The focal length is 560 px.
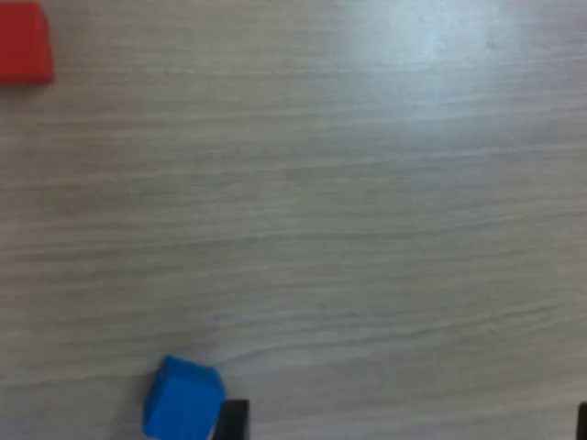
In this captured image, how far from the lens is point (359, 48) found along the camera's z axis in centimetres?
25.8

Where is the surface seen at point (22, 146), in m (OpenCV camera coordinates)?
(-0.108, -0.030, 0.226)

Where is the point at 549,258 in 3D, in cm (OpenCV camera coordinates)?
(13.4, 1.9, 29.6)

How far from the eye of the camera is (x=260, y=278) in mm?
256

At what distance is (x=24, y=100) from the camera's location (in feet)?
0.737

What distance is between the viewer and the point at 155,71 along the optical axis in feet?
0.774

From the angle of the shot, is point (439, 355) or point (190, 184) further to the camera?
point (439, 355)

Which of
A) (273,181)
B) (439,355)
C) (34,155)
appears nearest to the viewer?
(34,155)

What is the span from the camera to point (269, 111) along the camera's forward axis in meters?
0.250

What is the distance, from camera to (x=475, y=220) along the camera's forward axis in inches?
11.11

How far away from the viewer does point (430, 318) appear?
281 millimetres

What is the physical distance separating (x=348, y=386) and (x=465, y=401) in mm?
66

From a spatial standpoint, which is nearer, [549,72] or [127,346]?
[127,346]

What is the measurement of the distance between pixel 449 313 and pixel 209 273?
0.404ft

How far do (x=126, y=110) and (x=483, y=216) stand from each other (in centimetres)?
17.8

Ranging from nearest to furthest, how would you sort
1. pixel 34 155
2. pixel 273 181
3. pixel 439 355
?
1. pixel 34 155
2. pixel 273 181
3. pixel 439 355

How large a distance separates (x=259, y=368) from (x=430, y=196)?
4.58 inches

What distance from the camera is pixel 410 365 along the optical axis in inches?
11.04

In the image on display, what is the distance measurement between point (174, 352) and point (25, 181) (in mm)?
95

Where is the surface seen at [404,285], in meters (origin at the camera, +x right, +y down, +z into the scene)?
(0.055, 0.031, 0.276)

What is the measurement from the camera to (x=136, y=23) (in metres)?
0.232

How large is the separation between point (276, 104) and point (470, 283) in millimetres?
133

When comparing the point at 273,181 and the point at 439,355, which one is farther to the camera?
the point at 439,355
